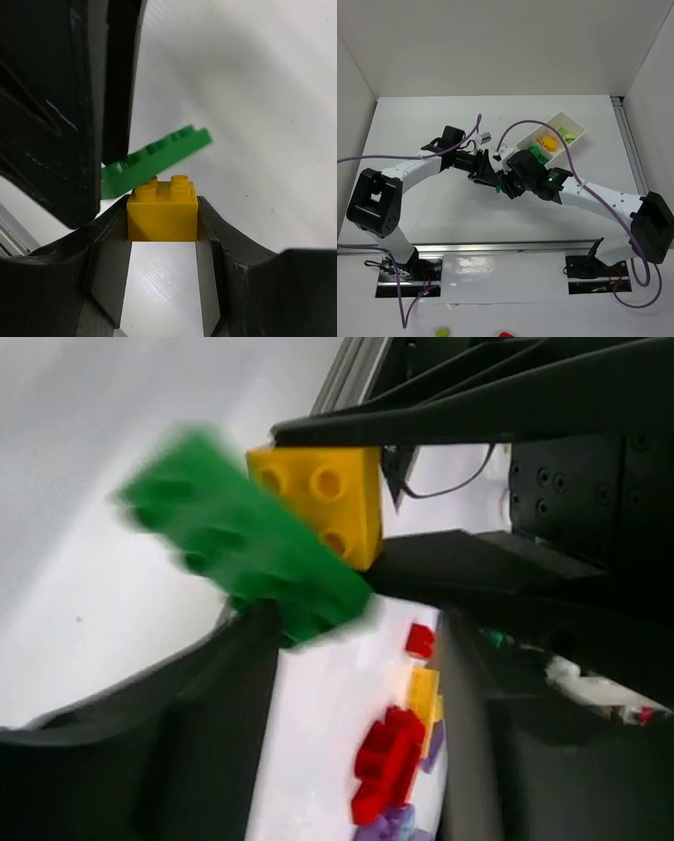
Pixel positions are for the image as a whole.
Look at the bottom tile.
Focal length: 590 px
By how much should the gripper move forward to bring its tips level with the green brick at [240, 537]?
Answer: Approx. 1.2 centimeters
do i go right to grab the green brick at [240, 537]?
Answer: No
